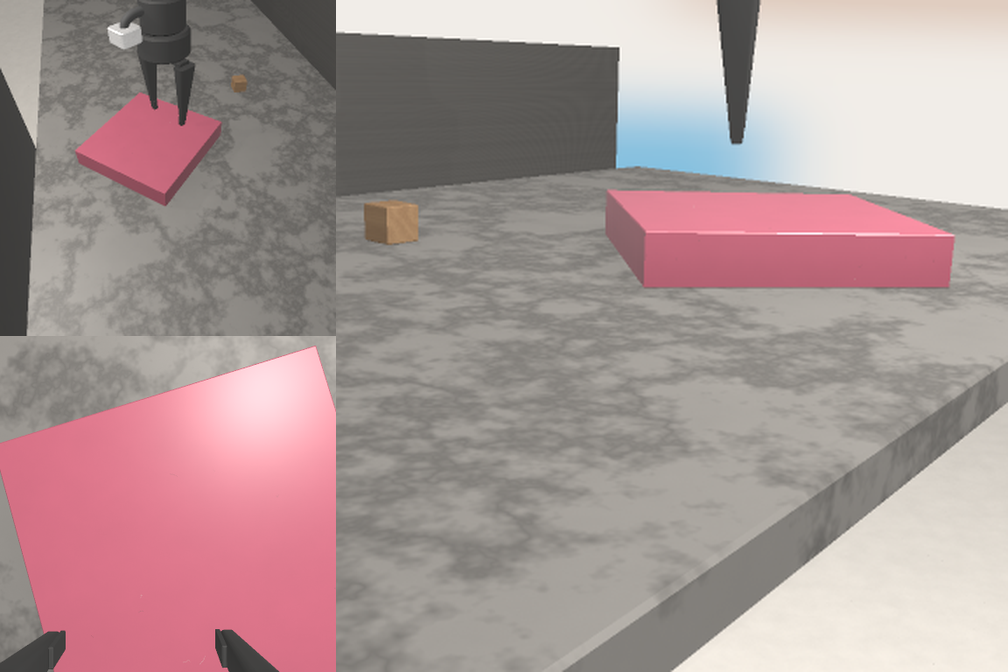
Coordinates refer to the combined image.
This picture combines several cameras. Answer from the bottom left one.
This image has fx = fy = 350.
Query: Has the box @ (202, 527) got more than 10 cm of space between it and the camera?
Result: yes
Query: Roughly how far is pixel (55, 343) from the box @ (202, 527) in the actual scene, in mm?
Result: 174 mm
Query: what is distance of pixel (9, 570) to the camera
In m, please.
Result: 0.252 m
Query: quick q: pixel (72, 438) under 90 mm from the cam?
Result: no
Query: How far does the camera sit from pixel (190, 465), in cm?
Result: 20.9 cm
